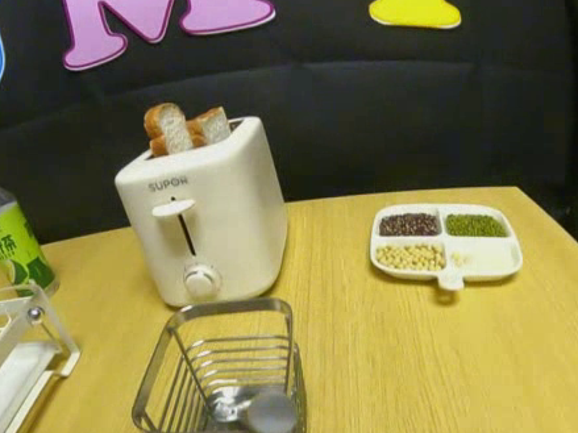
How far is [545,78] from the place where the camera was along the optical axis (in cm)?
67.6

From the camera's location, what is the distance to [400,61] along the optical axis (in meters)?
0.66

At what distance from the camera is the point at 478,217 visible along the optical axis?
48.2cm

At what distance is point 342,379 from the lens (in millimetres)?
297

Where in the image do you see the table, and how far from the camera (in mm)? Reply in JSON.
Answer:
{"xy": [525, 404], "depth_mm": 237}

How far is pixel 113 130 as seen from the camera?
0.68 m

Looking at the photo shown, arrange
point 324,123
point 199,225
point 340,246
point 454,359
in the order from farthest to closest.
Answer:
point 324,123 → point 340,246 → point 199,225 → point 454,359

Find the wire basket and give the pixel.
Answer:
(224, 404)

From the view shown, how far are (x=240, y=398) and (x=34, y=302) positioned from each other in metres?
0.22

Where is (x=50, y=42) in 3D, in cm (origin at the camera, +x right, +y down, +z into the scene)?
(-37.8, -37.4, 59.7)

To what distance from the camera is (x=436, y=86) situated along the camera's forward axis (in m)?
0.68

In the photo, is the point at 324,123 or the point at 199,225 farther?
the point at 324,123

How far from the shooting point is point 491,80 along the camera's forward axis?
68.1cm

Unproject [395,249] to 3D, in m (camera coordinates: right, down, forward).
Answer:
(0.112, 0.036, 0.445)

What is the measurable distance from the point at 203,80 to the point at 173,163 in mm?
359

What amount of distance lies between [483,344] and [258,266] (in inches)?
8.57

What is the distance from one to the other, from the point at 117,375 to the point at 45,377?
0.07 m

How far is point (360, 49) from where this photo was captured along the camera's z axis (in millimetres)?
653

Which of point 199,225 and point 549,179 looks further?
point 549,179
